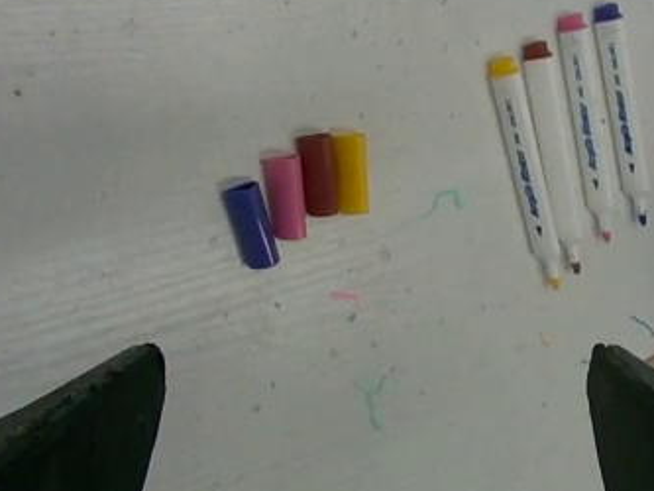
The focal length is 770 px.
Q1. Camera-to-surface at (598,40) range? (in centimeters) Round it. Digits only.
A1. 34

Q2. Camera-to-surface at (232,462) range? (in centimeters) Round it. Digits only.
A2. 30

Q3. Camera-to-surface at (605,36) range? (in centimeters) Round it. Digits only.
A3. 34

